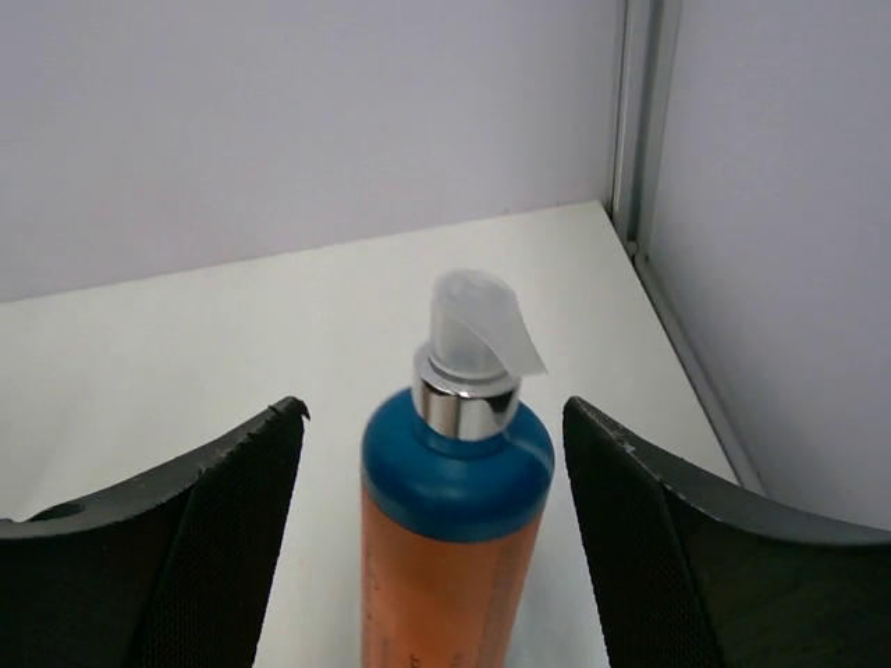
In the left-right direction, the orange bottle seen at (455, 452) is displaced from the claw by 0.6 cm right.
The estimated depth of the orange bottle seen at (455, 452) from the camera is 14.4 cm.
